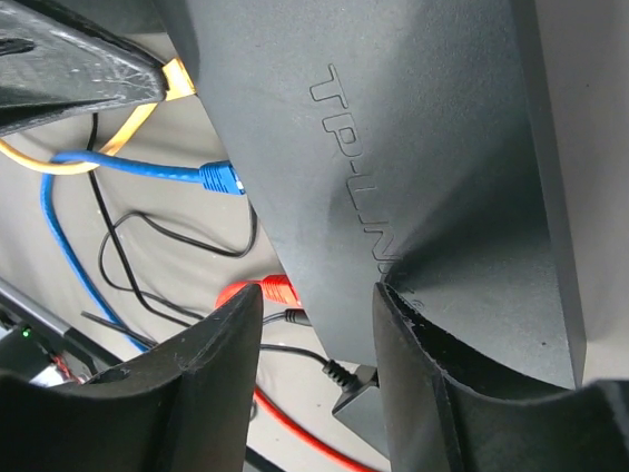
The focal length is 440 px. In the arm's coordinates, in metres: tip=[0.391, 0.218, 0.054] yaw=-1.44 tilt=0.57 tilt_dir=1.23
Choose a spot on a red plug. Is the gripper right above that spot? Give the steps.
Red plug: at (276, 286)
Spot straight below the gripper: (332, 272)
Offset right in the picture ≈ -0.037 m
Offset up in the picture ≈ -0.036 m
Picture right, in the arm's axes = (cos(yaw), sin(yaw)) = (cos(-1.44), sin(-1.44)) = (0.130, -0.991)
Picture up, in the arm's axes = (-sin(yaw), cos(yaw)) = (0.991, 0.130)
Move = offset right · picture right + offset up · picture up = -0.037 · (0.130, -0.991) + (-0.036) · (0.991, 0.130) = (-0.040, 0.032) m
Goal = tip + move = (0.391, 0.218) + (-0.040, 0.032) = (0.351, 0.250) m
Length of the move = √((-0.040)² + 0.032²) = 0.051 m
Lined up (within 0.02 m)? 0.051 ≥ 0.02, so no
